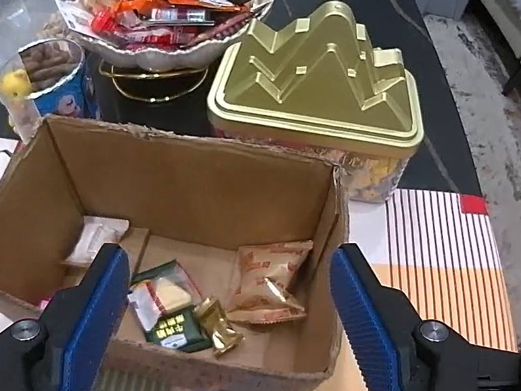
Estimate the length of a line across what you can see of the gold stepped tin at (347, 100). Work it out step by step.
Real span ≈ 20.1 cm
Opposite edges: (234, 44), (423, 138)
Span in the image = √((423 - 234)² + (138 - 44)²) = 211 px
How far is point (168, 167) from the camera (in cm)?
31.2
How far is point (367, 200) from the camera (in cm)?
42.1
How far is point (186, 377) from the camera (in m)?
0.233
